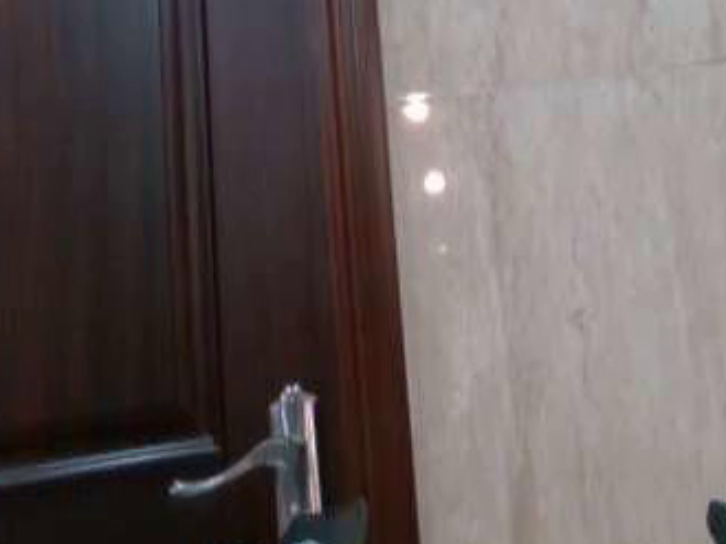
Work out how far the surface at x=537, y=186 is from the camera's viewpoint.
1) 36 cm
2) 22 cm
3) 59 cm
3) 59 cm
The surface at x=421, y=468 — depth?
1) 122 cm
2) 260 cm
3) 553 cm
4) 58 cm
4) 58 cm
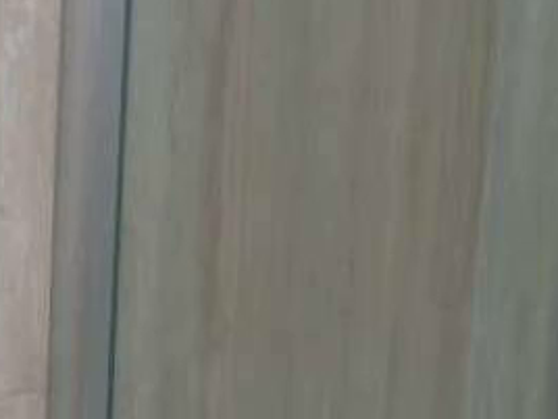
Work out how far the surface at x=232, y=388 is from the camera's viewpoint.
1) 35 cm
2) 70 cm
2) 70 cm
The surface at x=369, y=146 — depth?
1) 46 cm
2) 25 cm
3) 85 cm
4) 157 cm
3) 85 cm
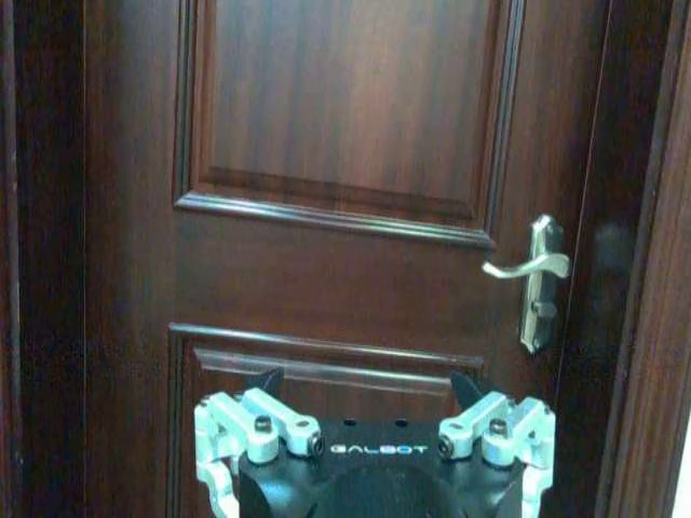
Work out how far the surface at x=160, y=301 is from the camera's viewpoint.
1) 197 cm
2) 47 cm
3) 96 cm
2) 47 cm
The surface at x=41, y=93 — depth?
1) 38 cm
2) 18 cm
1) 38 cm
